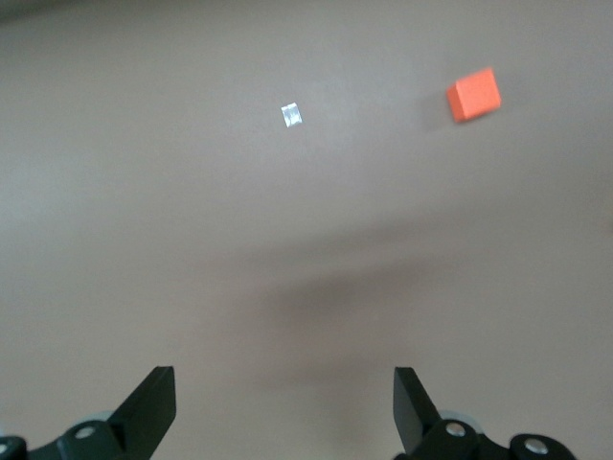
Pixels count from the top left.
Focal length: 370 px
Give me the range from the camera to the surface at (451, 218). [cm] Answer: Around 56.9 centimetres
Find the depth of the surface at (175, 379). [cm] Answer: Around 65.7 centimetres
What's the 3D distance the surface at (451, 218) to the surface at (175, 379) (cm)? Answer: Around 54.5 centimetres
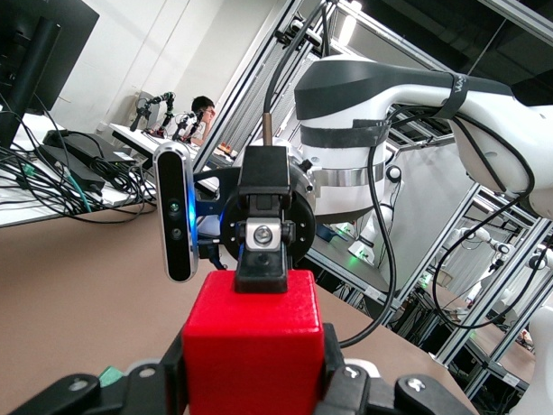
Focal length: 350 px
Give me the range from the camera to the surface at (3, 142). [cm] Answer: Around 81.5 centimetres
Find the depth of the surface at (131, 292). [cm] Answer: Around 62.4 centimetres
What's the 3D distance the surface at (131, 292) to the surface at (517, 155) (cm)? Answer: Around 61.9 centimetres
